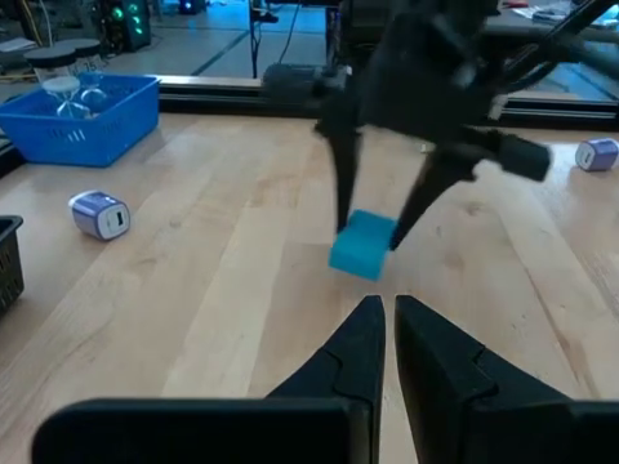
[request] What distance is pixel [297, 272] from the camera at? Use inches. Roughly is fine. Just the number.
[reply] 12
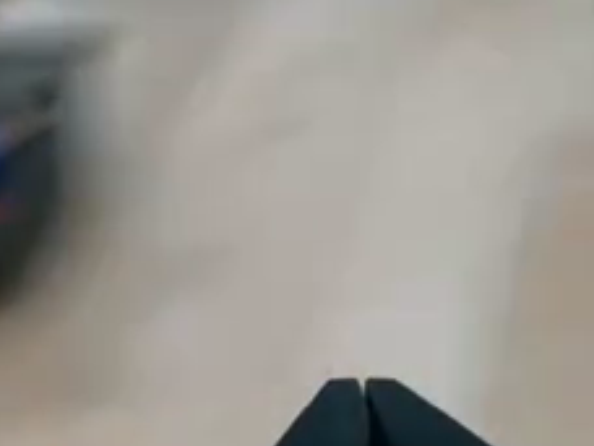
[request] What distance is pixel [110, 45] from the camera at? Use inches. Roughly is fine. Just the number.
[reply] 17
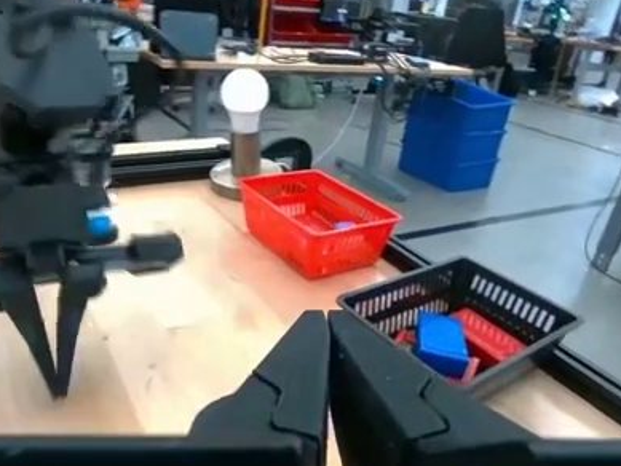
[request] What distance is pixel [216, 270] from the camera at? Use inches. Roughly is fine. Just the number.
[reply] 20
